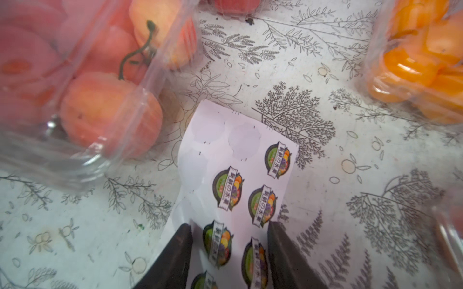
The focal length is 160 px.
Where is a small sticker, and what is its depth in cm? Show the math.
Pixel: (217, 237)
Edge pixels: (205, 248), (231, 239)
Size in the image = sqrt((231 - 205)^2 + (248 - 239)^2) = 28 px
Actual size ≈ 1.5 cm
Depth = focal length * actual size / size in the image = 160 * 1.5 / 28 = 8.6 cm
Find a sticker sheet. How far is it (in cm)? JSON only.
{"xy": [237, 158], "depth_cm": 9.7}
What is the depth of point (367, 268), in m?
0.093
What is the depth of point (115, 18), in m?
0.098
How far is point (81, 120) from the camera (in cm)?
7.3
